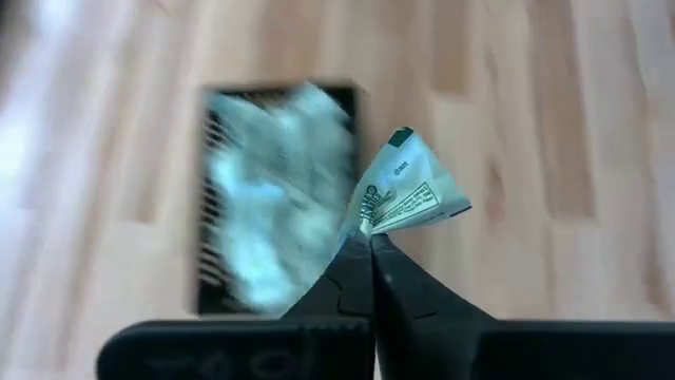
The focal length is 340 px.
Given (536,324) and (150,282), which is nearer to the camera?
(536,324)

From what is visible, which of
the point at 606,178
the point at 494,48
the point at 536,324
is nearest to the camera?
the point at 536,324

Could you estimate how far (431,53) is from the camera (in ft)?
1.00

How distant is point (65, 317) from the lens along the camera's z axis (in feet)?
0.83

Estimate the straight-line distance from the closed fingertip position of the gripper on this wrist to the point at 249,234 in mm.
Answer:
127

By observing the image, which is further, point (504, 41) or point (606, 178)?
point (504, 41)

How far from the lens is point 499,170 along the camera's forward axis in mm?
279

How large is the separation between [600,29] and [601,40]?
12 millimetres

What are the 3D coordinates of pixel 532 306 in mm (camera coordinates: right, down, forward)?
(144, 85, 254)

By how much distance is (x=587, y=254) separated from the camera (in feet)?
0.86

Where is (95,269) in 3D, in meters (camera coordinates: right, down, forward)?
(-0.190, 0.059, 0.263)

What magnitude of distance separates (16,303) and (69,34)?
0.24 meters

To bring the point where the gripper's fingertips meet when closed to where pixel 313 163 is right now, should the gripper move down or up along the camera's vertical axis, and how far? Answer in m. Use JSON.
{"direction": "up", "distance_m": 0.039}

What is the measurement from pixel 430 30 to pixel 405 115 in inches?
3.54

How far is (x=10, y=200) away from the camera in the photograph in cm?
27.6

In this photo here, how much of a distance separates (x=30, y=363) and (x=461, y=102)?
0.39 meters

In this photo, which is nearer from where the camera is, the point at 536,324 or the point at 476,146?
the point at 536,324

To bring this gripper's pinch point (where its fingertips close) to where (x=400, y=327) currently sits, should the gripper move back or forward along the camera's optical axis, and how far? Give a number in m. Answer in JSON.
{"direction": "back", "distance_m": 0.037}

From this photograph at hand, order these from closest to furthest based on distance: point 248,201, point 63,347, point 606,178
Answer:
point 248,201
point 63,347
point 606,178

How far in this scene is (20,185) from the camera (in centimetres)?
27.9

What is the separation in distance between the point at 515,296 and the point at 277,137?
0.21 m

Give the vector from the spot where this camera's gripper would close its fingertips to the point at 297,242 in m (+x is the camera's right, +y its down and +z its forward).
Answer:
(-0.037, 0.012, 0.106)

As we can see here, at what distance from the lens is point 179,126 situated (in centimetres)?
29.1

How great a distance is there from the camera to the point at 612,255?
0.26m

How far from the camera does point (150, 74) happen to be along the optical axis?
30.3cm

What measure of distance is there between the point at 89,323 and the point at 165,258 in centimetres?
7.1

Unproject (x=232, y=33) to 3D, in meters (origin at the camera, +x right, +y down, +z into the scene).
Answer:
(-0.099, -0.147, 0.313)
